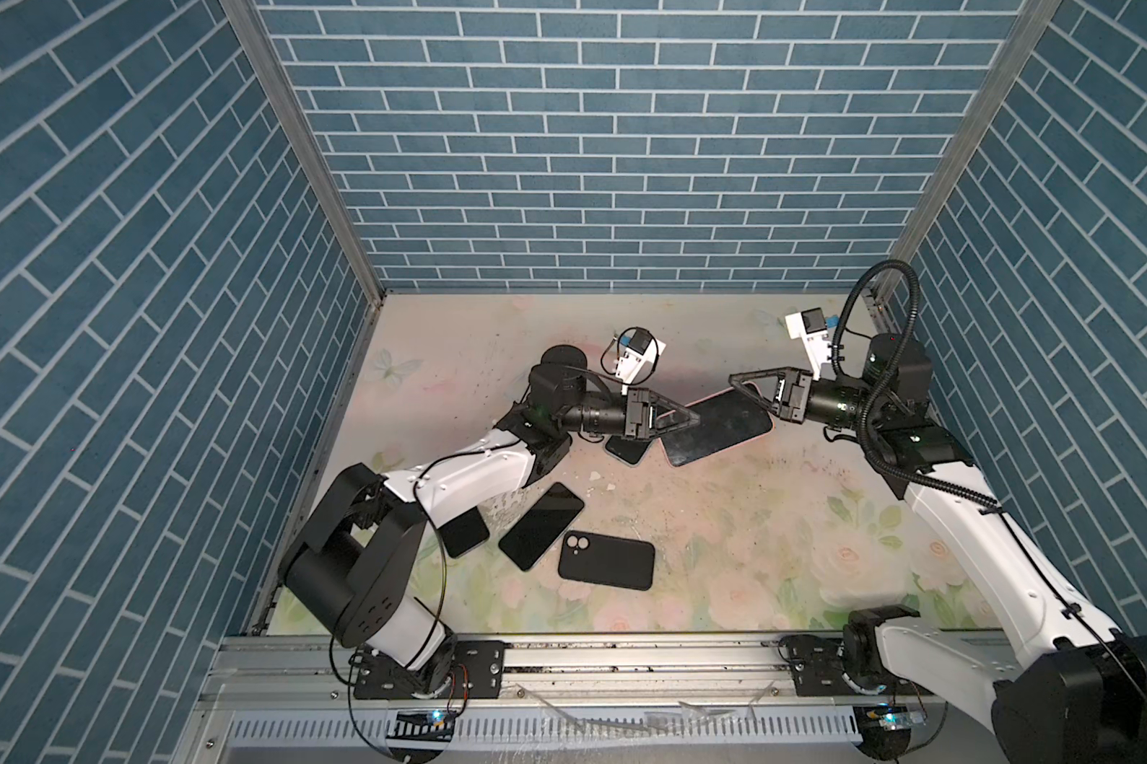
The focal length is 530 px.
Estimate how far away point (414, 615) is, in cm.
57.2
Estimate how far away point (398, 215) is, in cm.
111.3
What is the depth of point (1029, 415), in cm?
84.2
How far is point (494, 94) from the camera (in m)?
0.915
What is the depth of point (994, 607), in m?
0.467
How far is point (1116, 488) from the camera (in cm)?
69.6
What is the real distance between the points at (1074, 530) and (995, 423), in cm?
20.3
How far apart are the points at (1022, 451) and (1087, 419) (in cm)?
13.5
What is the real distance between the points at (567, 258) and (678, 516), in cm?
61.0
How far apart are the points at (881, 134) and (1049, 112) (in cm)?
24.1
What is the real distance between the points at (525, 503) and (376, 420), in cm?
35.8
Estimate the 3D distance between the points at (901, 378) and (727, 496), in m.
0.437
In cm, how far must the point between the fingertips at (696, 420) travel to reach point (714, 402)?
3.5
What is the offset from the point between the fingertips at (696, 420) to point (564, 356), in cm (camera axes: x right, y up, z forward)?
-17.2, 8.8, -6.4
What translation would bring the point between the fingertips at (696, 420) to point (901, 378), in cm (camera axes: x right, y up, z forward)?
19.9, 6.7, -14.0
